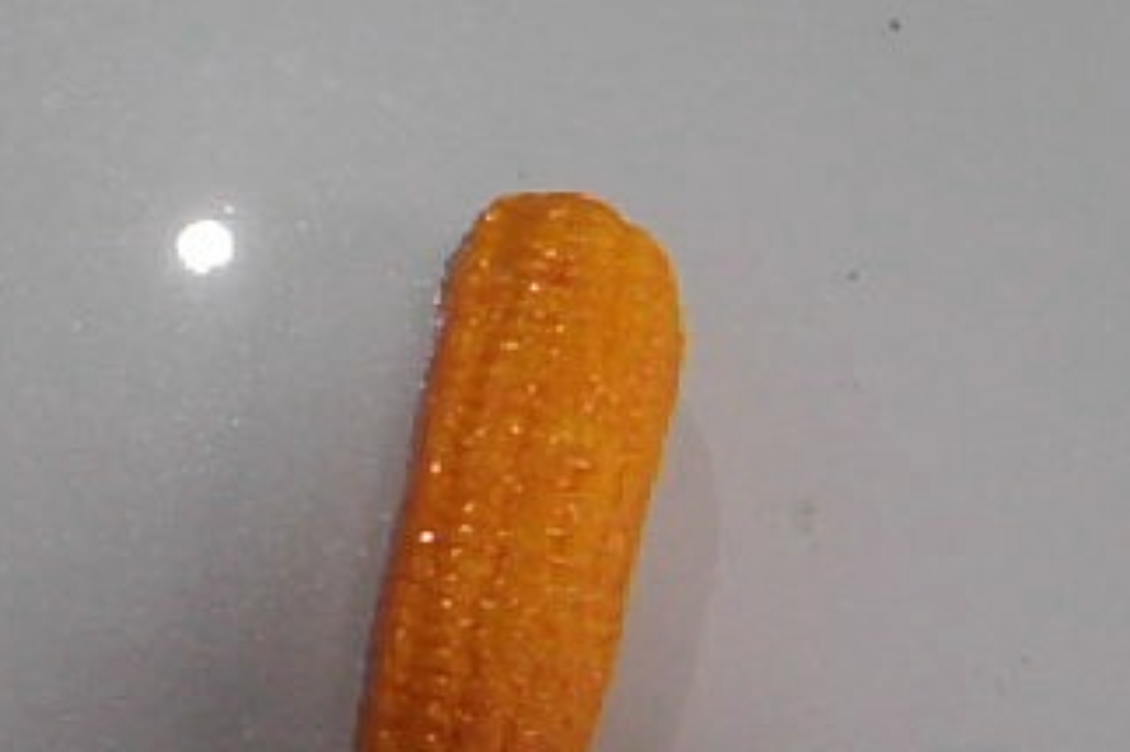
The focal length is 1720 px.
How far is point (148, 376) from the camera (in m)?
0.346
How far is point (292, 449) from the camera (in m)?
0.338
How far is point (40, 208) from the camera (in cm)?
36.3
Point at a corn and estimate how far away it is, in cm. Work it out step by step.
Position in the image: (551, 386)
Edges: (393, 552), (623, 599)
Span in pixels = √((623 - 393)² + (599 - 552)²) = 235 px
Real span ≈ 3.9 cm
Depth = focal length · real span / span in pixels = 1720 · 3.9 / 235 = 28.5 cm
